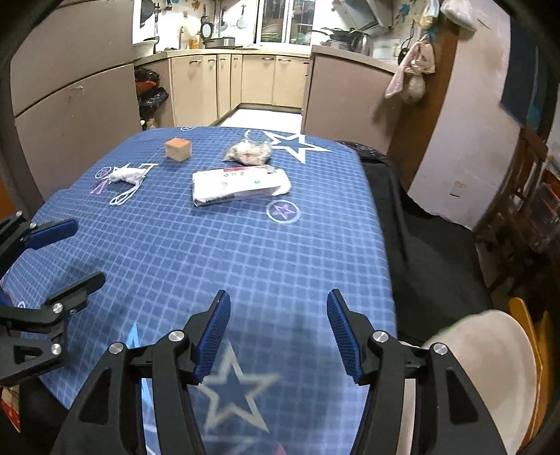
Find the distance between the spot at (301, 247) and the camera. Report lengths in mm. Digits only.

231

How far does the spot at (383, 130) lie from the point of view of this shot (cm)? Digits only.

103.1

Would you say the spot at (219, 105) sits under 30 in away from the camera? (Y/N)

N

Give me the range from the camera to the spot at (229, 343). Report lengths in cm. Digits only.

15.4

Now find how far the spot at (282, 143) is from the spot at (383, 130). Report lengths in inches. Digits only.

36.2

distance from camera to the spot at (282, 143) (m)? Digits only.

0.418

